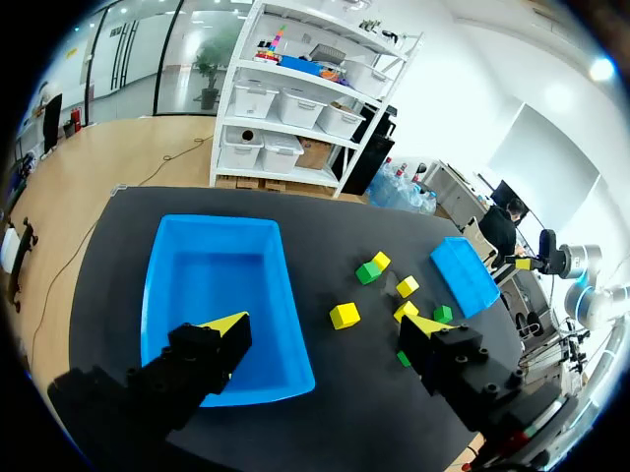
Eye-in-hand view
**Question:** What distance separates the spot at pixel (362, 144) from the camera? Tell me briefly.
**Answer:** The distance between the lens and the spot at pixel (362, 144) is 1.520 m.

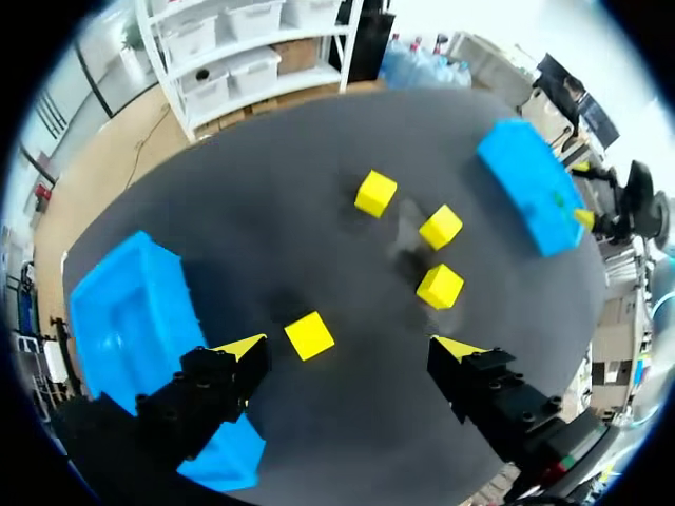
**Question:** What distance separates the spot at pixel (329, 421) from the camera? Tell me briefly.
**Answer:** The distance between the lens and the spot at pixel (329, 421) is 0.171 m.

